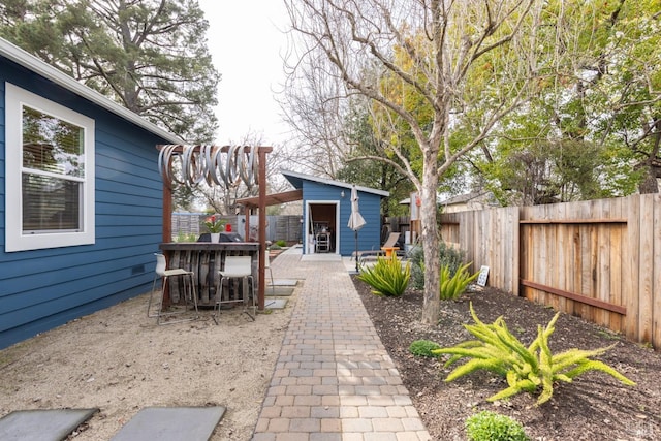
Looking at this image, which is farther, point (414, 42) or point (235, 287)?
point (235, 287)

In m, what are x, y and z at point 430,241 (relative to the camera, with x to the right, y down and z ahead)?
(1.22, 0.25, 3.83)

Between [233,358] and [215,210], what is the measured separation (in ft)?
62.6

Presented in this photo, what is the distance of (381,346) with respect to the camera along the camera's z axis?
10.6 feet

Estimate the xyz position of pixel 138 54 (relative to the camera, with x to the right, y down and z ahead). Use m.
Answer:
(-6.88, -5.97, 11.24)

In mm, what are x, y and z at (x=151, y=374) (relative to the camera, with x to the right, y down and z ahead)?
(-1540, 1323, 2689)

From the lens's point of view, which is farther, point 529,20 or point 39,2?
point 39,2

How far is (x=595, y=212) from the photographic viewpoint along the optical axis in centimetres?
364

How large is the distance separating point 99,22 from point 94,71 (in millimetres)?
1662

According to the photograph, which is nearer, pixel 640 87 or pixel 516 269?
pixel 516 269

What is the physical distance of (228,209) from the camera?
68.3 ft

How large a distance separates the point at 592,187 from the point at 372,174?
9.79m

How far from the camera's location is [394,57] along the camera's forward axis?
14.6ft

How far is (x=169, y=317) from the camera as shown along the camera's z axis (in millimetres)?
4312

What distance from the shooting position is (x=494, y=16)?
3.32 m

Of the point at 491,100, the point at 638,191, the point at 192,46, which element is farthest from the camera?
the point at 192,46

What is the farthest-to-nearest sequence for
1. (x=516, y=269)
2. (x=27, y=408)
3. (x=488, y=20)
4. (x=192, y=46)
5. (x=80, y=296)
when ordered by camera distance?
(x=192, y=46), (x=516, y=269), (x=80, y=296), (x=488, y=20), (x=27, y=408)

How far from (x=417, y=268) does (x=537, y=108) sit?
6.46 metres

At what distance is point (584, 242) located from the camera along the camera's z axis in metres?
3.82

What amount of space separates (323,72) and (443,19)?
6.85ft

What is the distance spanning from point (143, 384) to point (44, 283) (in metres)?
2.29

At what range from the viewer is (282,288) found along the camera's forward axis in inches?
241

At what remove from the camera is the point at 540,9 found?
3.31 metres
